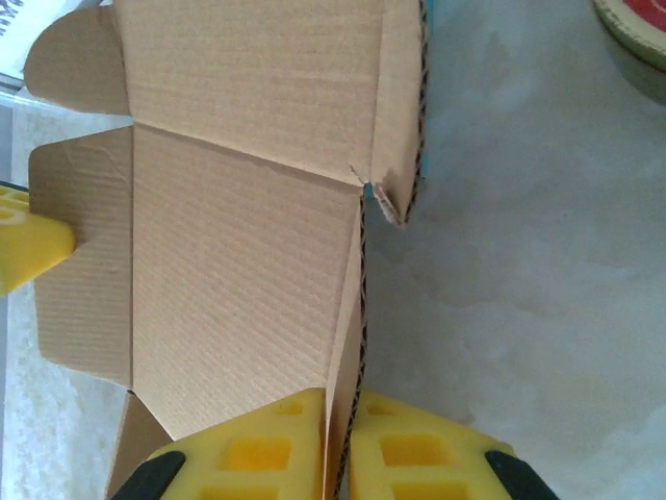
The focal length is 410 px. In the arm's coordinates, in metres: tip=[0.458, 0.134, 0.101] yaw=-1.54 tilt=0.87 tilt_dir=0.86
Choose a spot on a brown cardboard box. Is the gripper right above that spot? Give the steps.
Brown cardboard box: pixel (209, 294)
Spot straight below the gripper: (482, 360)
Gap right in the image ≈ -0.077 m
Gap up in the image ≈ 0.026 m
Image right, in the arm's axes = (cos(yaw), sin(yaw)) = (cos(-1.54), sin(-1.54)) = (0.031, -1.000)
Image up, in the arm's axes = (-sin(yaw), cos(yaw)) = (1.000, 0.031)
Move = gap right × image right + gap up × image up = -0.077 × (0.031, -1.000) + 0.026 × (1.000, 0.031) = (0.024, 0.078) m
New position = tip + move = (0.458, 0.134) + (0.024, 0.078) = (0.482, 0.212) m
Length of the move = √(0.024² + 0.078²) = 0.082 m
Lined up (within 0.02 m)? 0.082 ≥ 0.02, so no
